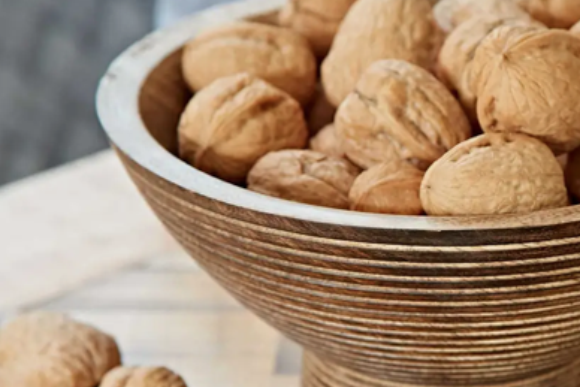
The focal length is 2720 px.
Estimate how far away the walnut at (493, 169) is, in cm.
83.2
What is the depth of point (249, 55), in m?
0.93
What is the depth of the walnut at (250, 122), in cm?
89.4
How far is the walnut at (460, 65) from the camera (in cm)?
89.0
